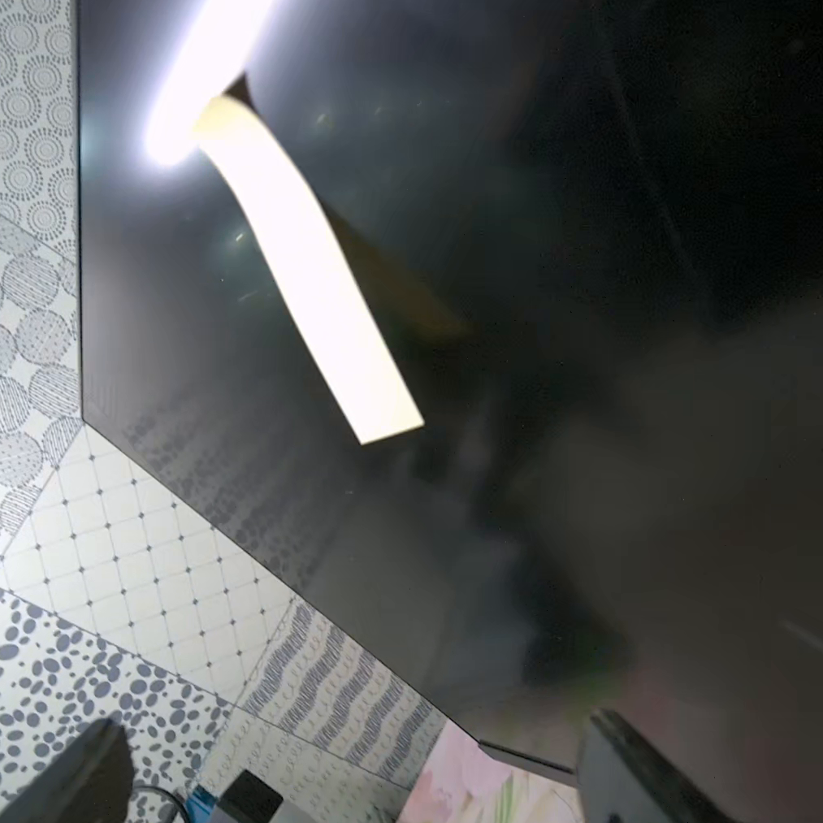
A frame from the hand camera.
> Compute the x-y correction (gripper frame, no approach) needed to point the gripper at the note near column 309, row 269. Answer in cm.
left: 1.0 cm and up: 6.5 cm
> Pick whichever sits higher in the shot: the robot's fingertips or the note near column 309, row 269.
the note near column 309, row 269
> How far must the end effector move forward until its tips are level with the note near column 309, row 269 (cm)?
around 6.0 cm
